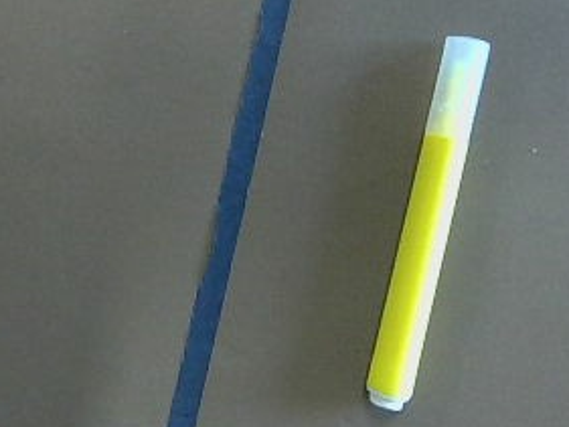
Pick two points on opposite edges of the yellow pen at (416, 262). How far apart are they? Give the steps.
True size ≈ 13.4 cm
Endpoints: (384, 410), (467, 37)
Apparent size = √((467 - 384)² + (410 - 37)²) = 382 px
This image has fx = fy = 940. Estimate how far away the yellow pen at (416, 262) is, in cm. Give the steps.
Depth = focal length × true size / apparent size = 940 × 13.4 / 382 = 33.0 cm
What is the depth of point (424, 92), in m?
0.338
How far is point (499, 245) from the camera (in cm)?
33.7
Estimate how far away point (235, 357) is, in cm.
33.9
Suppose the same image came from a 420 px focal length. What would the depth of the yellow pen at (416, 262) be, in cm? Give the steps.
Depth = focal length × true size / apparent size = 420 × 13.4 / 382 = 14.7 cm
